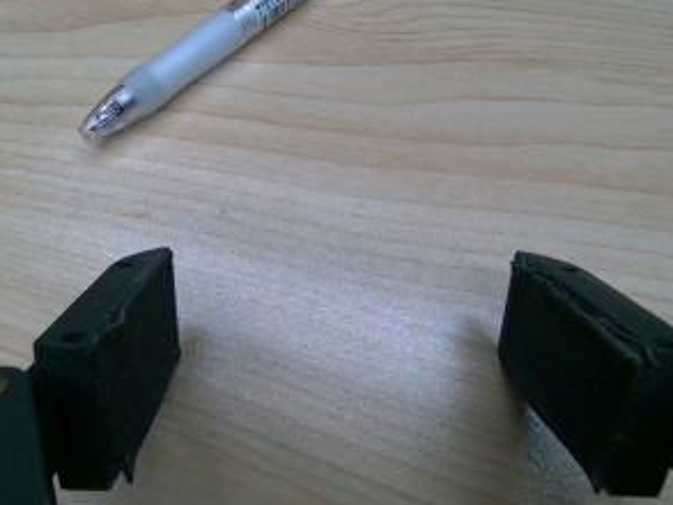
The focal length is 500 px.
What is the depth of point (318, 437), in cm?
9.7
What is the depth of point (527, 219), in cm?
12.2
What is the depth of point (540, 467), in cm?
9.5
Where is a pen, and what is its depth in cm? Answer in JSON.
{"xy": [242, 19], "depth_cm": 14.4}
